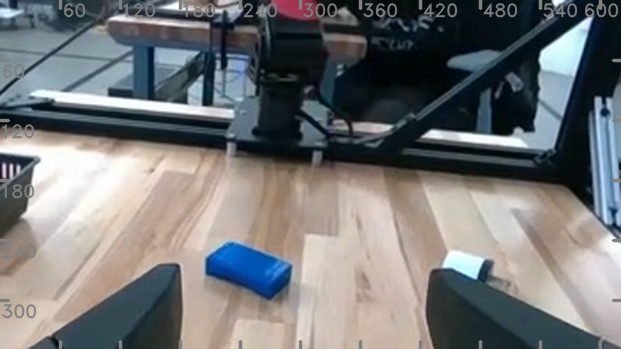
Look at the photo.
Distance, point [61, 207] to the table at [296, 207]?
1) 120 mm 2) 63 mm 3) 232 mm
3
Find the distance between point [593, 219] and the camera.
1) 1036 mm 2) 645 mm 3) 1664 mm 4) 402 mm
2
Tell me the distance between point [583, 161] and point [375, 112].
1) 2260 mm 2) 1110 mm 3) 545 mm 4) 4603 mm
2
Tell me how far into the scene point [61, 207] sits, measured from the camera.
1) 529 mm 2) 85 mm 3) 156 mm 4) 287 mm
1
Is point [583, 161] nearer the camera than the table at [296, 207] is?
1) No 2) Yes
1
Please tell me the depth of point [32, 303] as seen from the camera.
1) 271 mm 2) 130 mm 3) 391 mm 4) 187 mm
3
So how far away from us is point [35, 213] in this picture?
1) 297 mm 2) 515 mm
2
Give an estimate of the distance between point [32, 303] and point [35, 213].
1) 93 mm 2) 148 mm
2
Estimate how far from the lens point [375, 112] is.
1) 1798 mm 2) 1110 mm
1
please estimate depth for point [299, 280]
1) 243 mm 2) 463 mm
2
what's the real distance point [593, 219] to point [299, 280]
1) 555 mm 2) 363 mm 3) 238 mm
2
